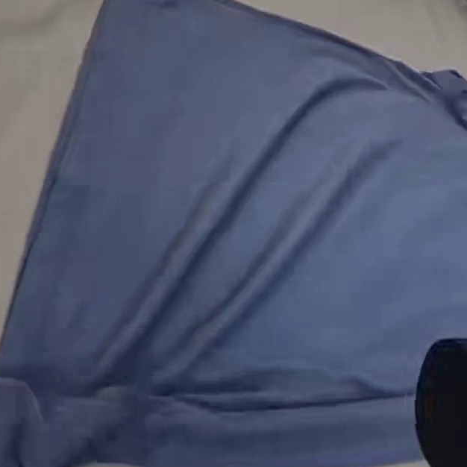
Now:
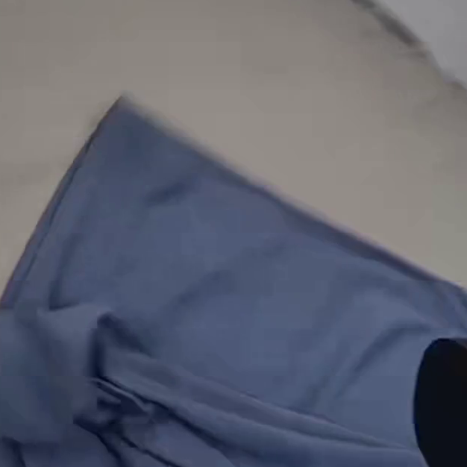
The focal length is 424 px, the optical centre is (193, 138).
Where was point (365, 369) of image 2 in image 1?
[334, 102]
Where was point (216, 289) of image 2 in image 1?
[215, 51]
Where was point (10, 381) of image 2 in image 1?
[105, 94]
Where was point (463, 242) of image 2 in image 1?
[408, 46]
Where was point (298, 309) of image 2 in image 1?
[273, 64]
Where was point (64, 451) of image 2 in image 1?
[146, 128]
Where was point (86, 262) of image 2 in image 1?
[132, 38]
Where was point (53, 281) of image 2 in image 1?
[115, 48]
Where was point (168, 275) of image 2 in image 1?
[183, 44]
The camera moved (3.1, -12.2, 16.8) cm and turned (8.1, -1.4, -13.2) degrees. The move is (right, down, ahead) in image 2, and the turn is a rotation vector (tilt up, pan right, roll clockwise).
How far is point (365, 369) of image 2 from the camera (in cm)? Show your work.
Same point in image 1: (334, 102)
Lens distortion: too large to triangulate
Estimated depth: about 28.8 cm
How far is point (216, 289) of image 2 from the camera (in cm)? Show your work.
Same point in image 1: (215, 51)
Lens distortion: too large to triangulate
Estimated depth: about 27.2 cm
